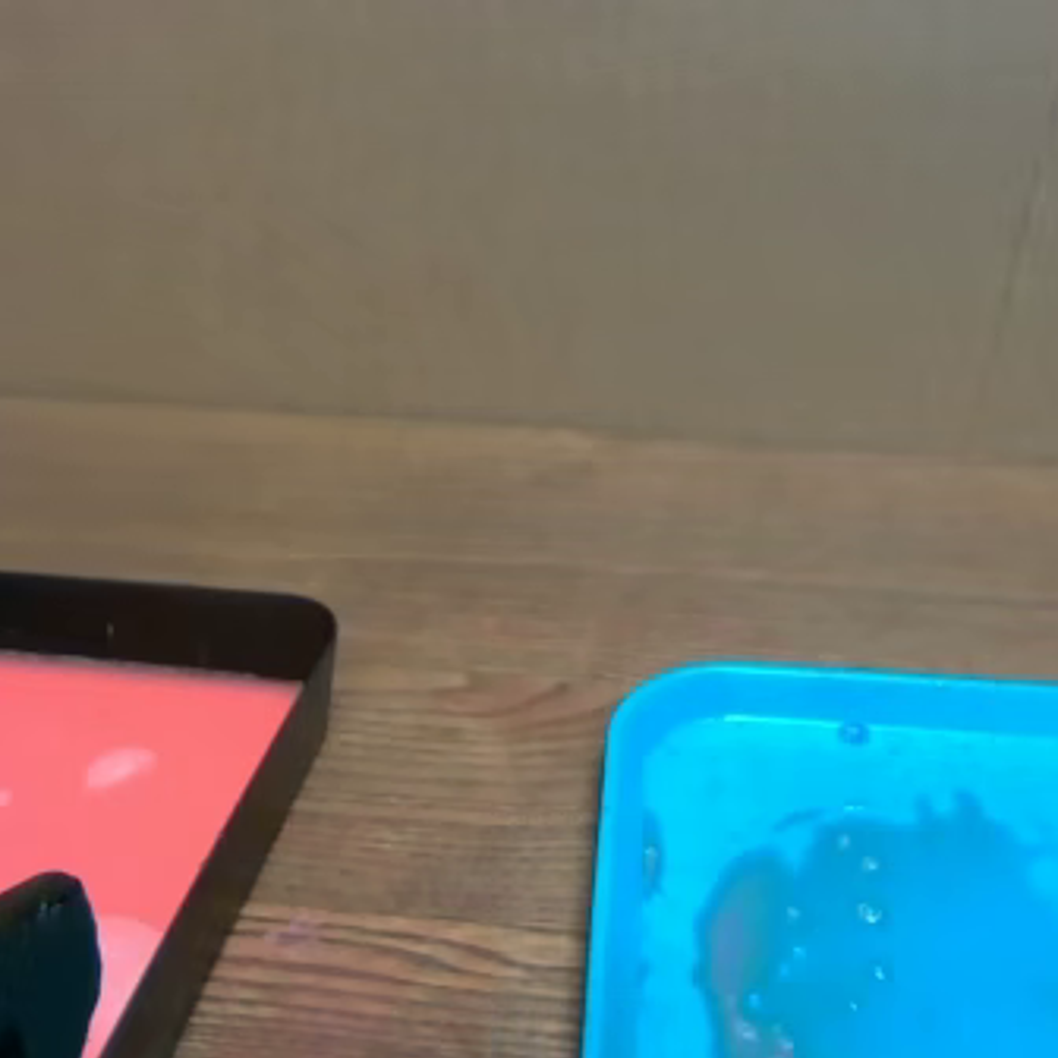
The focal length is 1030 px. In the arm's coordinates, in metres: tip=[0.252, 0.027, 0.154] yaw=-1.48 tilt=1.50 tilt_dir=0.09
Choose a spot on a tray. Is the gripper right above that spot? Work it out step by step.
Tray: at (876, 829)
Where the gripper would land: below the picture
Gap right in the picture ~ 0.100 m
Gap up in the picture ~ 0.183 m
Picture right, in the arm's axes = (cos(yaw), sin(yaw)) = (cos(-1.48), sin(-1.48)) = (0.091, -0.996)
Picture up, in the arm's axes = (-sin(yaw), cos(yaw)) = (0.996, 0.091)
Move = gap right * picture right + gap up * picture up = 0.100 * (0.091, -0.996) + 0.183 * (0.996, 0.091) = (0.191, -0.083) m
Target = tip + move = (0.252, 0.027) + (0.191, -0.083) = (0.443, -0.056) m
Length of the move = sqrt(0.191**2 + (-0.083)**2) = 0.208 m
Lined up (within 0.02 m)? 0.208 >= 0.02, so no
